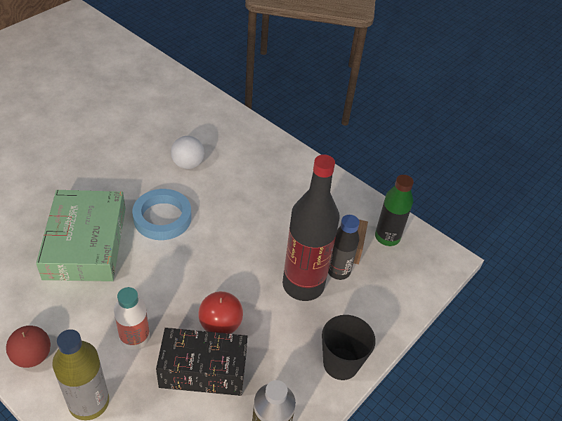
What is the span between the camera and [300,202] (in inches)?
39.56

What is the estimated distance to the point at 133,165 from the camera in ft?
4.352

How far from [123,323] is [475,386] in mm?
1181

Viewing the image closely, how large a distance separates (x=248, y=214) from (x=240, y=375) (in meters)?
0.379

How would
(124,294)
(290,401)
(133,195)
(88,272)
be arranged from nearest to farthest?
(290,401)
(124,294)
(88,272)
(133,195)

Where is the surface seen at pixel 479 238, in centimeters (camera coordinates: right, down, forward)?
(66.4, 9.5, 218.6)

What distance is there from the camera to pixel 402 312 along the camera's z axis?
1138 mm

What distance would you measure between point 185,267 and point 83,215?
0.204 m

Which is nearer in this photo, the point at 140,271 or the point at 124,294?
the point at 124,294

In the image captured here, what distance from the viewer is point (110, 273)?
1.118 metres

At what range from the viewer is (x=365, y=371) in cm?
105.7

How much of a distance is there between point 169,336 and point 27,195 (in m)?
0.460

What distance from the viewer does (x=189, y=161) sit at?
50.80 inches

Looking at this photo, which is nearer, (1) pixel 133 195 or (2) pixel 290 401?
(2) pixel 290 401

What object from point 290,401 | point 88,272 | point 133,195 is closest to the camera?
point 290,401

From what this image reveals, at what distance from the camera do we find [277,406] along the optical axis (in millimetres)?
898

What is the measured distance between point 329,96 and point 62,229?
1674 mm

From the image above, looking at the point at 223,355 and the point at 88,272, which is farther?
the point at 88,272

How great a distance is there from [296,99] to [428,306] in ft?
5.208

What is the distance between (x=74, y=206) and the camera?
3.867ft

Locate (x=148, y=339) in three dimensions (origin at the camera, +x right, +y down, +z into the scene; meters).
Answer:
(-0.215, 0.209, 1.062)

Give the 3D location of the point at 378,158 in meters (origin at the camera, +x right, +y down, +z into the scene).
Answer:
(0.361, -0.190, 2.410)

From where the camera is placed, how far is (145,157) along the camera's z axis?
4.413 ft
